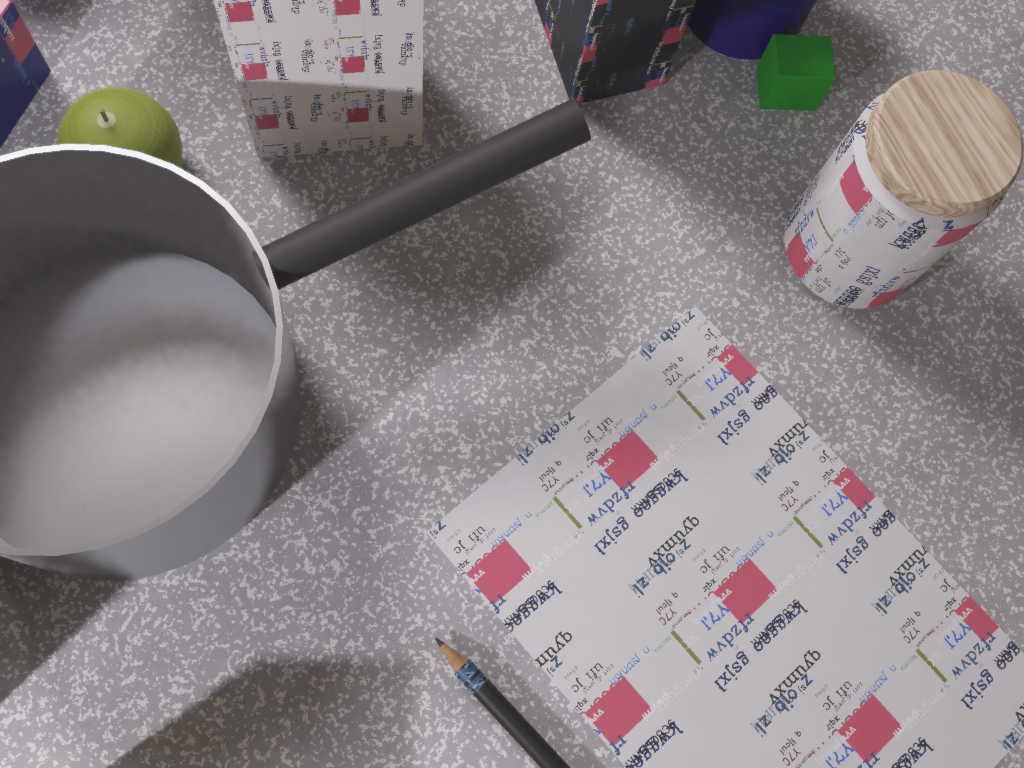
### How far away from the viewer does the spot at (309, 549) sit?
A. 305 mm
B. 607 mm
B

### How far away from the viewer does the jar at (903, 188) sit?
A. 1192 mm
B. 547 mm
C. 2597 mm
B

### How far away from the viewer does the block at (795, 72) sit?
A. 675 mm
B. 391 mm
A

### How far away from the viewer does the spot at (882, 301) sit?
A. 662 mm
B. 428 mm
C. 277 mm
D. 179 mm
A

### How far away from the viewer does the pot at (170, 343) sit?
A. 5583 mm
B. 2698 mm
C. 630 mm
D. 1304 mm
C

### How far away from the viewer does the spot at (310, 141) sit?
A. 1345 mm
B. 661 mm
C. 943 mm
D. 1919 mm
B

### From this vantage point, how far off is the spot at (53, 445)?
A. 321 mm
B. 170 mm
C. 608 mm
C

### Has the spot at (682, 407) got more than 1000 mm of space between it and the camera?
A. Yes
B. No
B

